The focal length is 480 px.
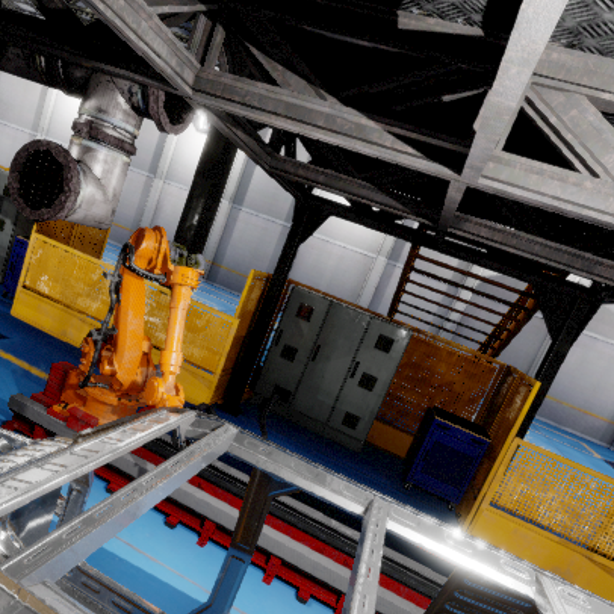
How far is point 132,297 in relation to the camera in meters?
4.06

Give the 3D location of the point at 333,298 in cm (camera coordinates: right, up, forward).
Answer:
(44, 11, 884)

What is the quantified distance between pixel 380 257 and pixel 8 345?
1793 cm

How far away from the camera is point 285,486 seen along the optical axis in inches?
79.2

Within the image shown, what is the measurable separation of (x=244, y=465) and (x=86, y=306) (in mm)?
3912

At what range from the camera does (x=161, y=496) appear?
135 centimetres

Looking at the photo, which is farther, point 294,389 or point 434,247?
point 294,389

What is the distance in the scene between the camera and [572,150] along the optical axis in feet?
10.0

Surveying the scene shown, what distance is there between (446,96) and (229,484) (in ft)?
12.3

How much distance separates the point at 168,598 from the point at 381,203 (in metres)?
4.15

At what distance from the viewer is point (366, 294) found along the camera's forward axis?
2278 cm

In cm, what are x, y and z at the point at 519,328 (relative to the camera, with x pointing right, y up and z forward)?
(357, -42, 864)

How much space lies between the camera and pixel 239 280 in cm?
2431

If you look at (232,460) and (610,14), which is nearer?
(610,14)

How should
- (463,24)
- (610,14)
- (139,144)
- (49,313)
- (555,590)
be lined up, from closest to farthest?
(555,590) < (610,14) < (463,24) < (49,313) < (139,144)

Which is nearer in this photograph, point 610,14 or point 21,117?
point 610,14

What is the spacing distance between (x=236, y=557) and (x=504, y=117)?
2265 millimetres

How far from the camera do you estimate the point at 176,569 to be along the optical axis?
11.8ft

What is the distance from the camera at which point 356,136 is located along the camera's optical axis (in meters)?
3.28

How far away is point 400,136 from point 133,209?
24754 mm

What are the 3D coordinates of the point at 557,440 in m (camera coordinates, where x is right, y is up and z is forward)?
(8.71, -4.80, 17.61)

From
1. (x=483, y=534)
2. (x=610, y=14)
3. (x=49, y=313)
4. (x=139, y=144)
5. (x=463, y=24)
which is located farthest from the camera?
(x=139, y=144)

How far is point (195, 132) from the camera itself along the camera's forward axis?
81.4 feet
